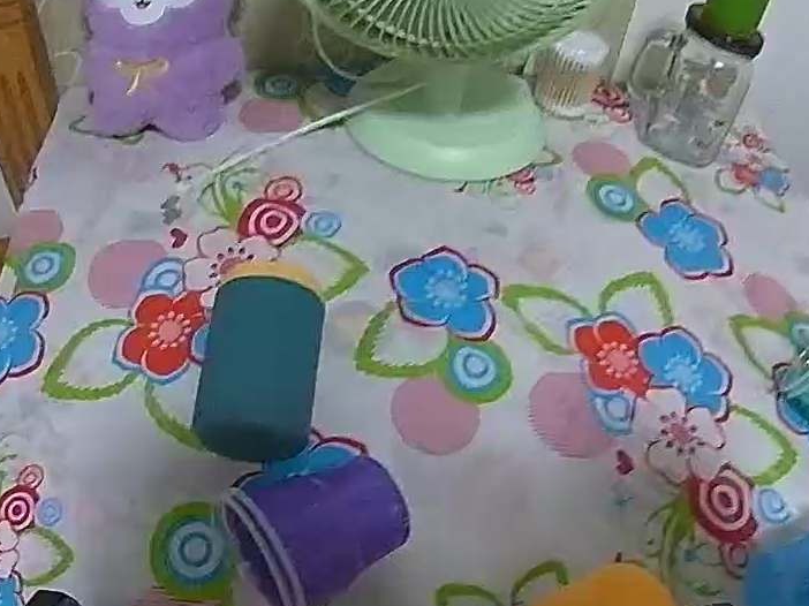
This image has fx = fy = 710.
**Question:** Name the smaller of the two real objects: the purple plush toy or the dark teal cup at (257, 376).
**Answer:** the dark teal cup

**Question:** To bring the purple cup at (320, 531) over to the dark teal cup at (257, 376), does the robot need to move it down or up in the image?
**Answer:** up

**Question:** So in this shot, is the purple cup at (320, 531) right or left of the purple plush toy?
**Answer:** right

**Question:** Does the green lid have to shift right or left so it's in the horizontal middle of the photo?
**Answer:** left

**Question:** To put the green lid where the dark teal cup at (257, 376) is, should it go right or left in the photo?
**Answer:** left

